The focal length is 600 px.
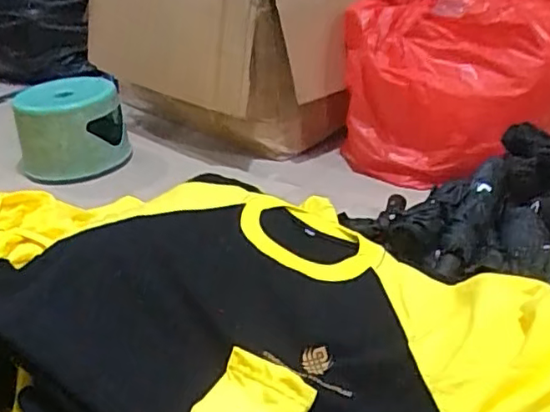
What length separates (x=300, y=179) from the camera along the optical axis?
4.119ft

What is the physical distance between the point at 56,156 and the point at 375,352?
2.909 feet

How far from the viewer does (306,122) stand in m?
1.276

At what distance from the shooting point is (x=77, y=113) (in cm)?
120.5

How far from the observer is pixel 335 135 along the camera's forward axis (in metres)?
1.268

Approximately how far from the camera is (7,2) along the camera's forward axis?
1779mm

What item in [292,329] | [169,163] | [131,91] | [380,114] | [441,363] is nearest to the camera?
[441,363]

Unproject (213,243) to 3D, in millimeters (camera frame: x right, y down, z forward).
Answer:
(-77, 47, 741)

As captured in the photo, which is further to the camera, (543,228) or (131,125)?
(131,125)

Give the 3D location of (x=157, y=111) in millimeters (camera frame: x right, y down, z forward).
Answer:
(-306, -247, 1534)

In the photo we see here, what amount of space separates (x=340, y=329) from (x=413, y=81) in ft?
2.036

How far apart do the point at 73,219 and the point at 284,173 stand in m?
0.473

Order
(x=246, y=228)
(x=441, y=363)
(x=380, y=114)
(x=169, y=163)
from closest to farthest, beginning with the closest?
1. (x=441, y=363)
2. (x=246, y=228)
3. (x=380, y=114)
4. (x=169, y=163)

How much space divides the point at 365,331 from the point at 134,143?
0.943 metres

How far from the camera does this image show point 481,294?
59.3 cm

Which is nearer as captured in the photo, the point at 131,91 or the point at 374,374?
the point at 374,374

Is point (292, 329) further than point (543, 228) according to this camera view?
No

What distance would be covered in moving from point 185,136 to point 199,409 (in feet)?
3.369

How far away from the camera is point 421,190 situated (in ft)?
3.879

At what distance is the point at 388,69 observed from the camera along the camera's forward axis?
114.9 centimetres

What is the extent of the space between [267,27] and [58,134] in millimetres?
489

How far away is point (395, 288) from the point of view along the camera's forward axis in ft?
2.228

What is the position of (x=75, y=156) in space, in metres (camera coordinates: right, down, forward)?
(-0.426, -0.106, 1.247)
